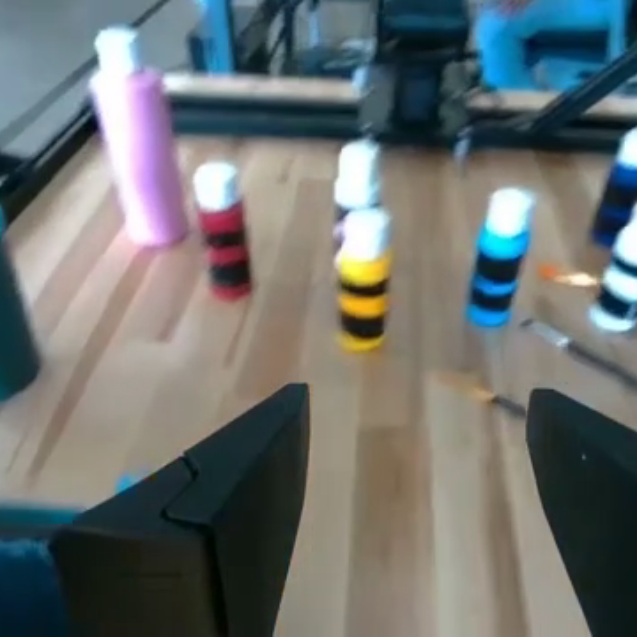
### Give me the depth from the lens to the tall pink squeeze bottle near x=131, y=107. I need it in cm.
40.9 cm or so.

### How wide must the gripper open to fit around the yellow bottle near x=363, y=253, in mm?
Somewhere near 32 mm.

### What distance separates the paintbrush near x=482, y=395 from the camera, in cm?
37.5 cm, roughly.

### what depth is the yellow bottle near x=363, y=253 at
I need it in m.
Close to 0.352 m.

